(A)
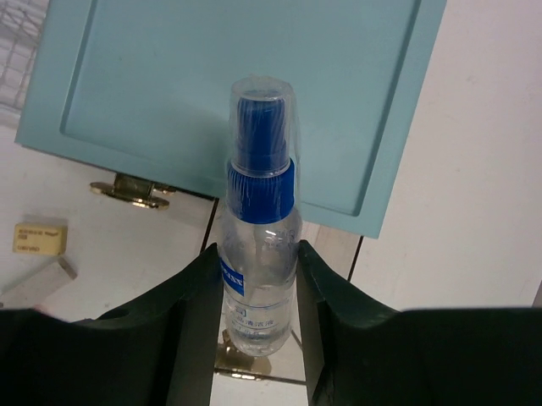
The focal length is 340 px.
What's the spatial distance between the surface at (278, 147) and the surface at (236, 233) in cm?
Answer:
about 3.6 centimetres
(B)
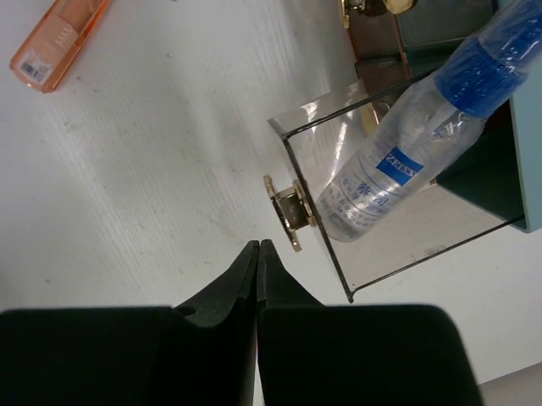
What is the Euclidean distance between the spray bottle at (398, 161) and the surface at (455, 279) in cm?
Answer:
about 26.3 centimetres
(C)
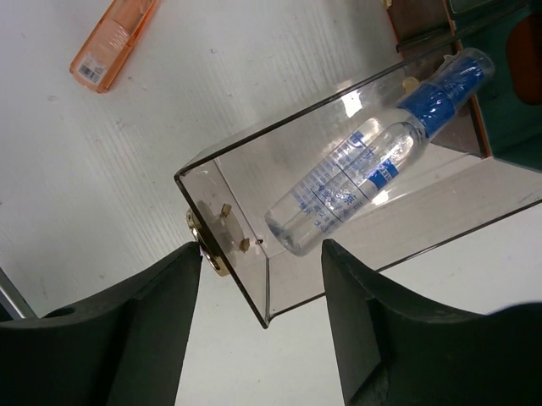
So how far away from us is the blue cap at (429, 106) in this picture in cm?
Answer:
about 15.8 centimetres
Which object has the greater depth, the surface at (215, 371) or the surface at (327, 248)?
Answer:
the surface at (215, 371)
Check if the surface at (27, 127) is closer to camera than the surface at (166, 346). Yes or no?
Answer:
no
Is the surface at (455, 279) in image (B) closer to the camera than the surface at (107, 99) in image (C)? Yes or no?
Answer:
no
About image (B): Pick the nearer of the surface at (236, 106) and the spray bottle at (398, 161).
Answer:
the spray bottle at (398, 161)
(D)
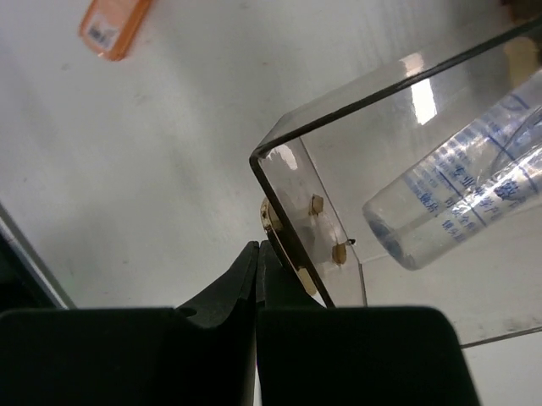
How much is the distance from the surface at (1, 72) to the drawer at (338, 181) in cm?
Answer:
about 23.6 centimetres
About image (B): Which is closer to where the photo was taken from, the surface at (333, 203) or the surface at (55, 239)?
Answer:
the surface at (333, 203)
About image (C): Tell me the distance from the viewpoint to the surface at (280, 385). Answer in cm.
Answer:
about 34.0 centimetres
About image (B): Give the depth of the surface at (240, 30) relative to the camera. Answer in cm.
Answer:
about 23.1 centimetres
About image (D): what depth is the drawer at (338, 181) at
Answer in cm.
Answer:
about 22.3 centimetres
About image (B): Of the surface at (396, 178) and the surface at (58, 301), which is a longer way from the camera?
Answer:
the surface at (58, 301)
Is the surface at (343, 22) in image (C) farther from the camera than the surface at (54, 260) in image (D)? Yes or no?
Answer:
no
